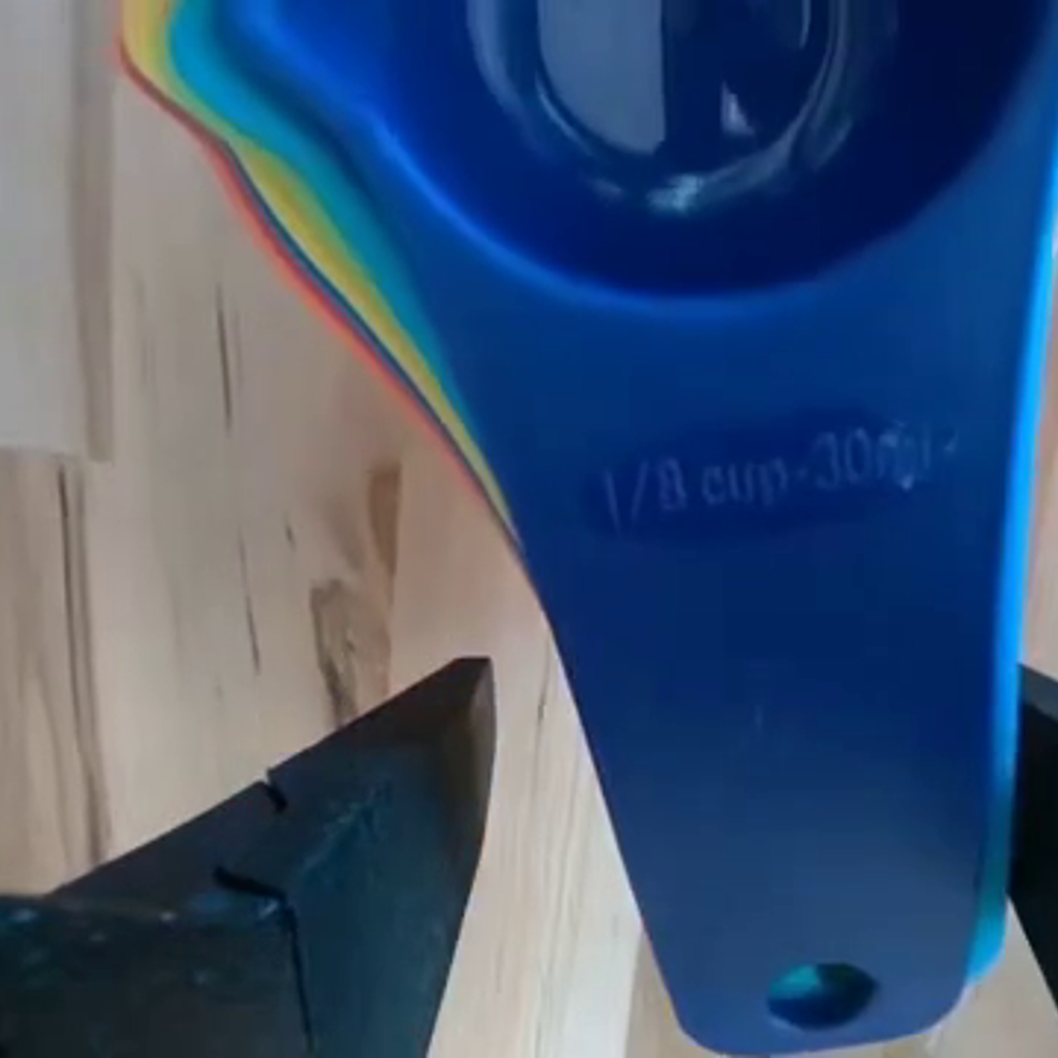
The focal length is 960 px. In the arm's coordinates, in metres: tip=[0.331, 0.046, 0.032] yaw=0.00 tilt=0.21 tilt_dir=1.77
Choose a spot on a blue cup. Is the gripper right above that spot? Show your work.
Blue cup: pixel (774, 177)
Where the gripper would land: (740, 694)
Offset right in the image ≈ 0.001 m
Offset up in the image ≈ 0.050 m
Image right, in the arm's axes = (cos(yaw), sin(yaw)) = (cos(0.00), sin(0.00)) = (1.000, 0.000)
Image up, in the arm's axes = (-sin(yaw), cos(yaw)) = (0.000, 1.000)
Move = offset right · image right + offset up · image up = 0.001 · (1.000, 0.000) + 0.050 · (0.000, 1.000) = (0.001, 0.050) m
Goal = tip + move = (0.331, 0.046) + (0.001, 0.050) = (0.332, 0.096) m
Distance to move = √(0.001² + 0.050²) = 0.050 m
Lined up (within 0.02 m)? 0.050 ≥ 0.02, so no
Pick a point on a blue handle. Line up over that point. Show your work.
Blue handle: pixel (794, 733)
Where the gripper would land: (740, 694)
Offset right in the image ≈ 0.004 m
Offset up in the image ≈ 0.005 m (measured in the arm's xy plane; from this camera angle, the point appears below the landing spot)
Image right, in the arm's axes = (cos(yaw), sin(yaw)) = (cos(0.00), sin(0.00)) = (1.000, 0.000)
Image up, in the arm's axes = (-sin(yaw), cos(yaw)) = (0.000, 1.000)
Move = offset right · image right + offset up · image up = 0.004 · (1.000, 0.000) + 0.005 · (0.000, 1.000) = (0.004, 0.005) m
Goal = tip + move = (0.331, 0.046) + (0.004, 0.005) = (0.335, 0.051) m
Distance to move = √(0.004² + 0.005²) = 0.006 m
Lined up to begin with (within 0.02 m)? 0.006 < 0.02, so yes
